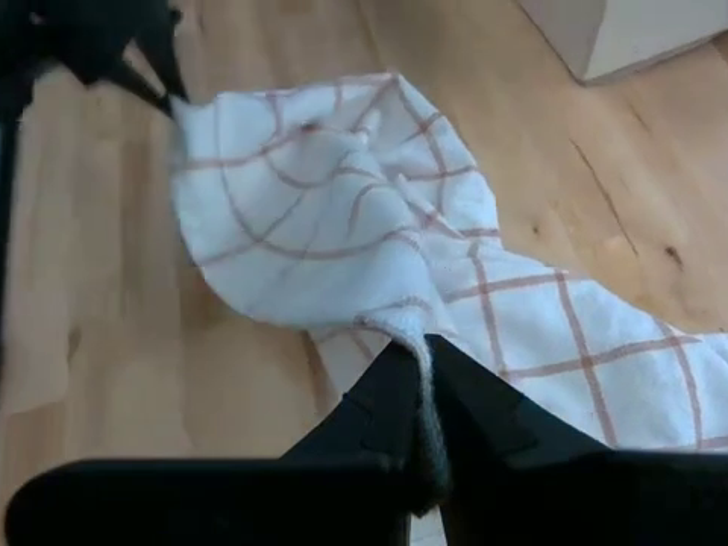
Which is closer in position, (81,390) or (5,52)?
(5,52)

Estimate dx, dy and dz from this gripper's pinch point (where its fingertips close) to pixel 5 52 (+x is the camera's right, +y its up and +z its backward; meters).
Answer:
(-0.210, 0.141, -0.164)

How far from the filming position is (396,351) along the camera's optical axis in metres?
0.094

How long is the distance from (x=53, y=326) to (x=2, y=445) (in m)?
0.091

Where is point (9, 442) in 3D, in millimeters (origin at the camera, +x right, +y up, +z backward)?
(-253, -121, -352)

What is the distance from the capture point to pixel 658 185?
42.4 centimetres

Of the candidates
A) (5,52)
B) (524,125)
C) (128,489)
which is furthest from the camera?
(524,125)

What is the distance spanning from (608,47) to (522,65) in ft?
0.321

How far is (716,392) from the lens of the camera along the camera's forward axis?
30.9cm

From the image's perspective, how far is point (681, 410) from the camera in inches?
11.95

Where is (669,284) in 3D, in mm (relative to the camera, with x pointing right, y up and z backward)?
(240, -9, -379)

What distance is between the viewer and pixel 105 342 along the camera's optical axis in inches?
15.19

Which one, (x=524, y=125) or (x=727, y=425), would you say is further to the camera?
(x=524, y=125)

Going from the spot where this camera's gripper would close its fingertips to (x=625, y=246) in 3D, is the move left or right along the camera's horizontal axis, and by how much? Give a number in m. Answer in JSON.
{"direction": "right", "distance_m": 0.201}

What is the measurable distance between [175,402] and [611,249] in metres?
0.360

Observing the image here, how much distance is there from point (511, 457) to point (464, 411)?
0.046 ft

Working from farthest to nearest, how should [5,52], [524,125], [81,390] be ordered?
1. [524,125]
2. [81,390]
3. [5,52]

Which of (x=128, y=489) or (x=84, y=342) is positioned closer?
(x=128, y=489)

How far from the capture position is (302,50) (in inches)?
21.32

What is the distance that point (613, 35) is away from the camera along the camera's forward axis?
0.413m

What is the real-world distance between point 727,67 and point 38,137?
702 mm

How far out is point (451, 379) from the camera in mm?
81

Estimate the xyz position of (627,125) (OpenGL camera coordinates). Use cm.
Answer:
(25.0, 14.0, -45.9)

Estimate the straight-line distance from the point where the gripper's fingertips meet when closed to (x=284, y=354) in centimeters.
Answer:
27.6

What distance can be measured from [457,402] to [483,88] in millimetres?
480

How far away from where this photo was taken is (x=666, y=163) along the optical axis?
1.427ft

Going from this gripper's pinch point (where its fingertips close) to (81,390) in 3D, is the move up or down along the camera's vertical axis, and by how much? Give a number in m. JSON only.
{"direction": "down", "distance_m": 0.069}
